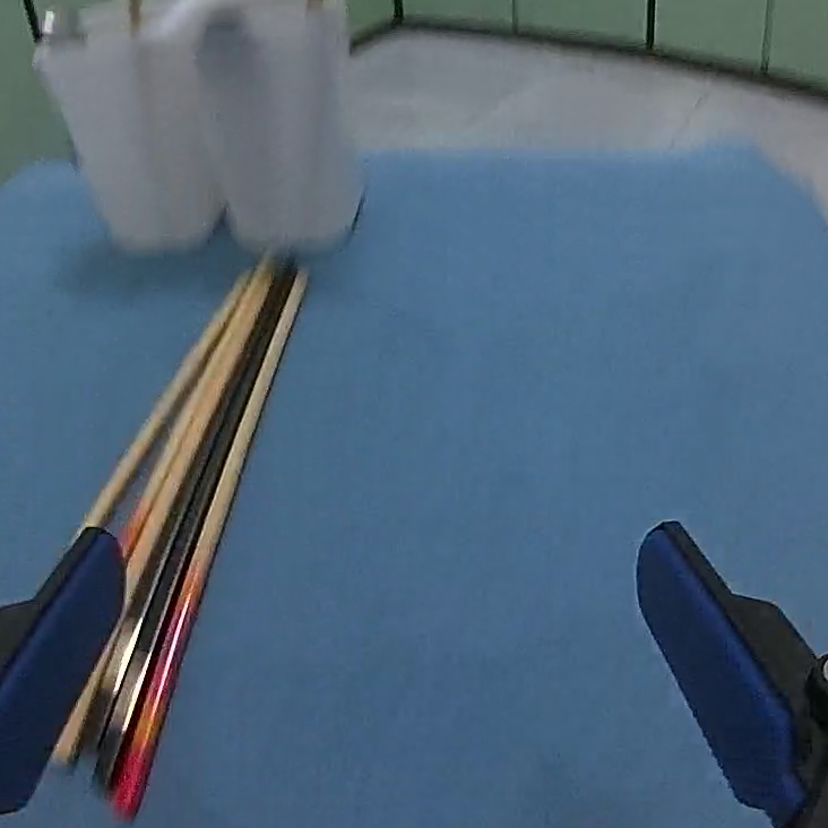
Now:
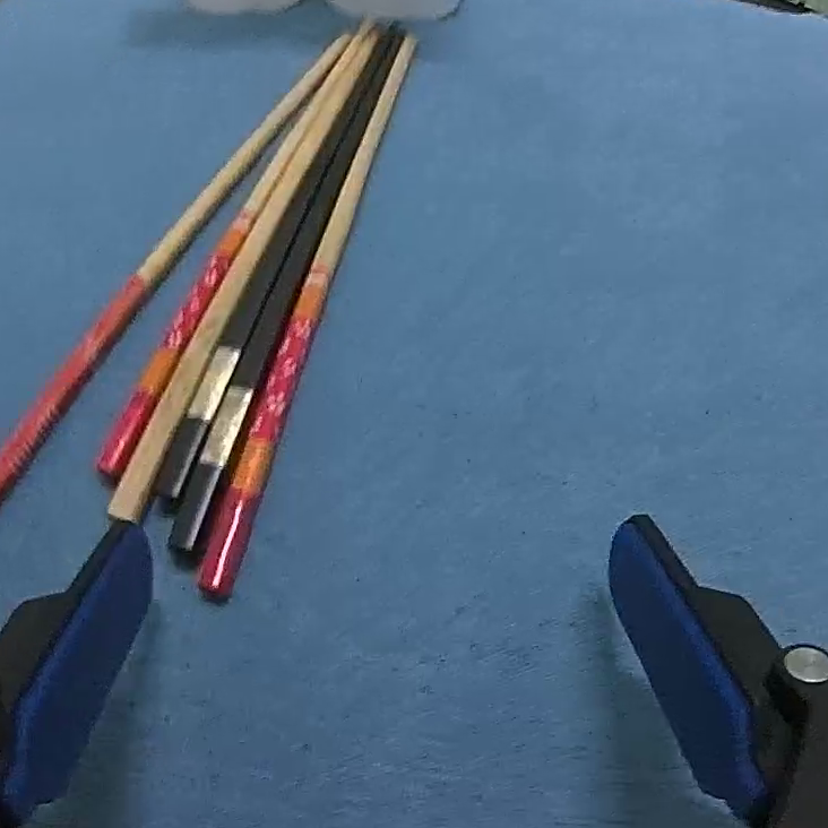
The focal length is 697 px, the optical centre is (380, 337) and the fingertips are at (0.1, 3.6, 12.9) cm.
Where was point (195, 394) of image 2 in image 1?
[107, 665]
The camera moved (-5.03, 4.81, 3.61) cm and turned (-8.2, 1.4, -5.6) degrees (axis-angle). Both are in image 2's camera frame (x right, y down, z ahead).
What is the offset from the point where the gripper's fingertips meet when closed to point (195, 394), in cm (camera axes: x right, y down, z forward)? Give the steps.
Same point in image 1: (107, 665)
Lens distortion: too large to triangulate
Estimated depth: about 15.4 cm
Right of the camera = (x - centre x) * depth / focal length = (195 - 380) * 15.4 / 697 = -4.1 cm
Down from the camera = (y - centre y) * depth / focal length = (394 - 337) * 15.4 / 697 = 1.3 cm
Offset = (right, down, depth) - fingertips = (-4.1, 1.3, 15.4) - (0.1, 3.6, 12.9) = (-4.2, -2.3, 2.5) cm
Between the fingers? no
